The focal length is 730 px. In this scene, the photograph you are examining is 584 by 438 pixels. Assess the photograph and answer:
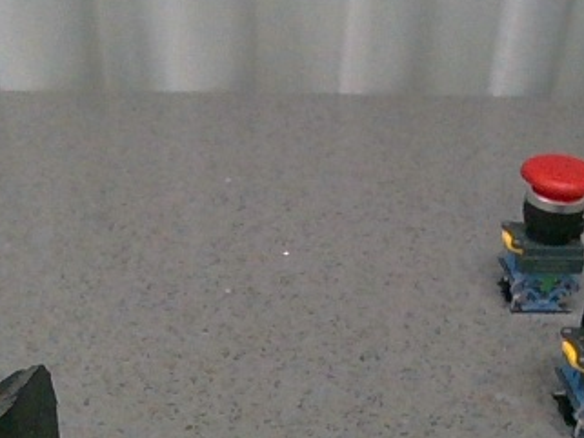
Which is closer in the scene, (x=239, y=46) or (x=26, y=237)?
(x=26, y=237)

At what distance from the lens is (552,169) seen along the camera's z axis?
1.168 ft

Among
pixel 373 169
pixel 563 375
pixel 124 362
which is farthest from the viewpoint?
pixel 373 169

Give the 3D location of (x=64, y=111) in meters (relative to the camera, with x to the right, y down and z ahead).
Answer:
(-0.201, -0.095, 0.637)

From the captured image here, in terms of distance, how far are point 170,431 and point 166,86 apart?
1.438ft

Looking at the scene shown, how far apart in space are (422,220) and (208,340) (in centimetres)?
17.6

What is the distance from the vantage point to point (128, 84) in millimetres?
688

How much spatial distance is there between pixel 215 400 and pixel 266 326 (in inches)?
2.31

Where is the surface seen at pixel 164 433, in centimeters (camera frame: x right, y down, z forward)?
(-5.3, 8.9, 29.7)

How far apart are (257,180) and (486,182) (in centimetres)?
16.1

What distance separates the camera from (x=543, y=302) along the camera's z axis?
377mm

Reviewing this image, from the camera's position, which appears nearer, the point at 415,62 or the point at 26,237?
the point at 26,237

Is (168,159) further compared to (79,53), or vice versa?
(79,53)

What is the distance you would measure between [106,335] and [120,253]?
79 millimetres

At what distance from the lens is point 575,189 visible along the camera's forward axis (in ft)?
1.122

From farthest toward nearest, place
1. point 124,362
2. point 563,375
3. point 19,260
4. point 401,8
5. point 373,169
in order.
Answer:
point 401,8 > point 373,169 > point 19,260 > point 124,362 > point 563,375

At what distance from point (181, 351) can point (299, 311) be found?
66 millimetres

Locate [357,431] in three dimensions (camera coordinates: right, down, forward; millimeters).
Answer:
(27, 88, 301)

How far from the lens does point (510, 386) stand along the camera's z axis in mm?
327

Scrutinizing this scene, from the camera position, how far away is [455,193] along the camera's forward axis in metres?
0.499

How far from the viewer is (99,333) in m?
0.355

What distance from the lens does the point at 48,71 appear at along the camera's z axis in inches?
26.32

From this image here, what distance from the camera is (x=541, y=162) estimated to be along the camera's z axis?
0.362 metres
